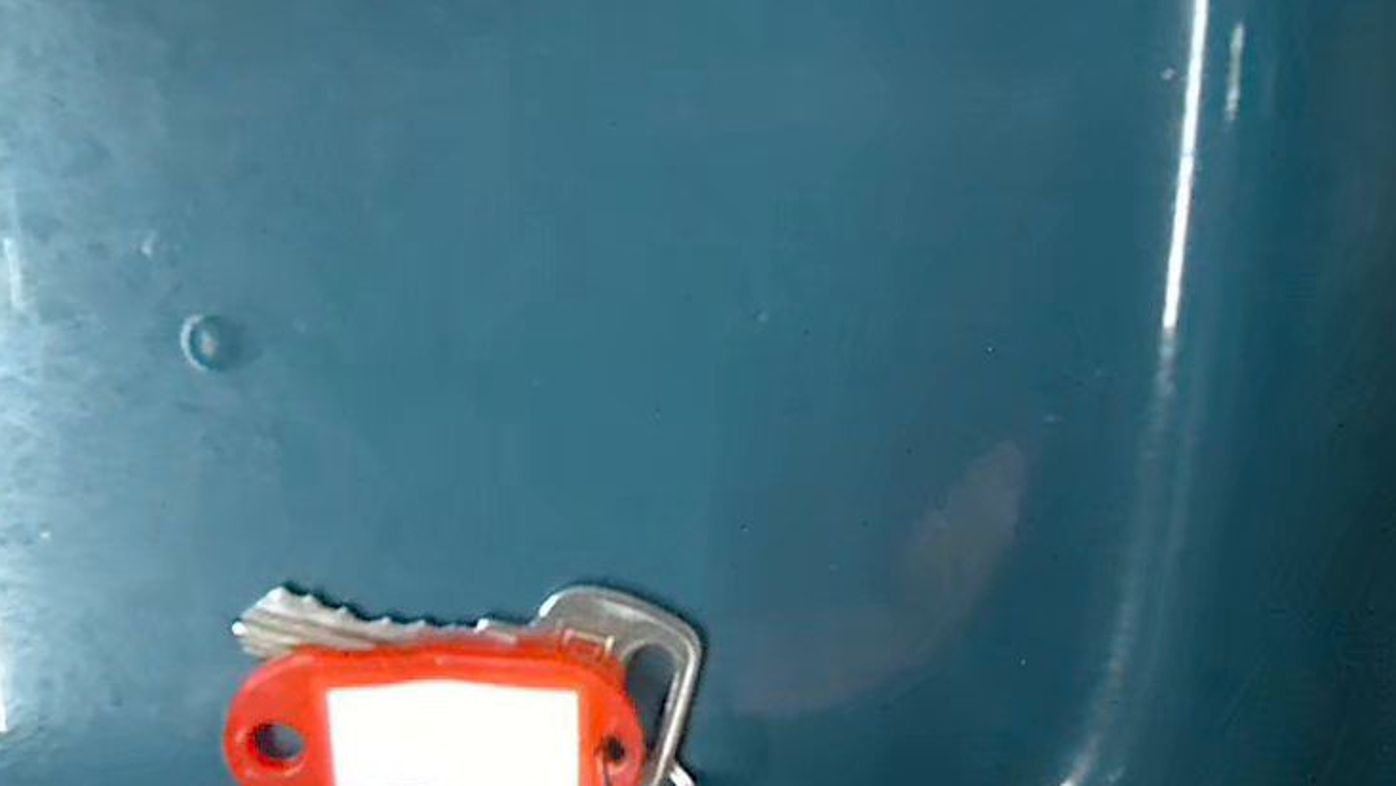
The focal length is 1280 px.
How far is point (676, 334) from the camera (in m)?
0.144
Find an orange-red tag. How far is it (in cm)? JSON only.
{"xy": [461, 727], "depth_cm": 15.2}
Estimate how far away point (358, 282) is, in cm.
14.0
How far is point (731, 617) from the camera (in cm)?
15.3
